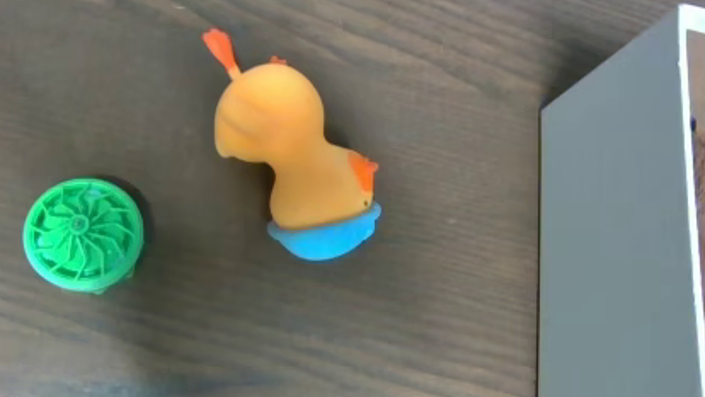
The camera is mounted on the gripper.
The camera is separated from the spot at (346, 281) by 28.7 cm.
Straight-line distance, the spot at (668, 79) to the spot at (416, 174): 12.2 cm.
The distance from the camera to the spot at (79, 220) comes out to 23.1 cm.
